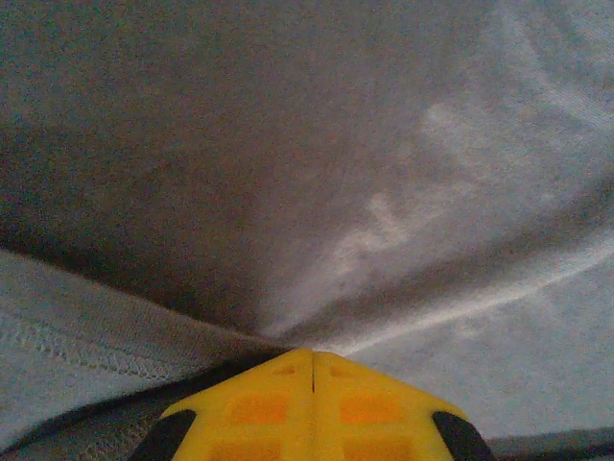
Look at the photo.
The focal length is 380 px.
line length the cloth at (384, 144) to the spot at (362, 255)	3.7 centimeters
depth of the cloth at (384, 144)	11.6 centimeters
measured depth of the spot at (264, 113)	10.7 centimeters
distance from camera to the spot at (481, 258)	13.8 centimeters
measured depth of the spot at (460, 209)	12.9 centimeters
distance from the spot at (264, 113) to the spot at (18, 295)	7.5 centimeters
